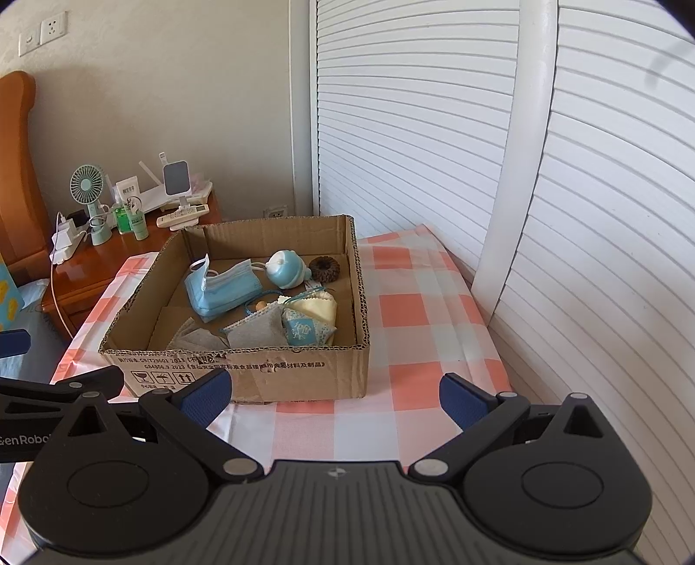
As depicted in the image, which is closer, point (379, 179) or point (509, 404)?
point (509, 404)

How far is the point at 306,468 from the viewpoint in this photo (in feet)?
0.200

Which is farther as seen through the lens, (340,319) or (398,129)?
(398,129)

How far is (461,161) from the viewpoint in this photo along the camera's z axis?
425 millimetres

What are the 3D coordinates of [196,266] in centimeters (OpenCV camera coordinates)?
(-21.0, -4.6, 44.8)

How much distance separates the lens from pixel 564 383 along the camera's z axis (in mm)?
307

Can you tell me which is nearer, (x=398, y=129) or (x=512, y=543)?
(x=512, y=543)

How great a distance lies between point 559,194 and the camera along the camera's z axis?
26.2 centimetres

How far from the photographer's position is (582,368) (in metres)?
0.278

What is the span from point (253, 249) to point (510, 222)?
0.346 metres

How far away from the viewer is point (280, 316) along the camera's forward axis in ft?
1.048

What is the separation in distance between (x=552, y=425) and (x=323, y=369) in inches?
7.86

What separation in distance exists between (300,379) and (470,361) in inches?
7.17

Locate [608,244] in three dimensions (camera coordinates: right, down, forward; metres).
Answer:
(0.252, -0.050, 0.223)

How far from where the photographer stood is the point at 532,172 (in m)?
0.281

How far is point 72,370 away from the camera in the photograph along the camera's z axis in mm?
299

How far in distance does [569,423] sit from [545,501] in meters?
0.043
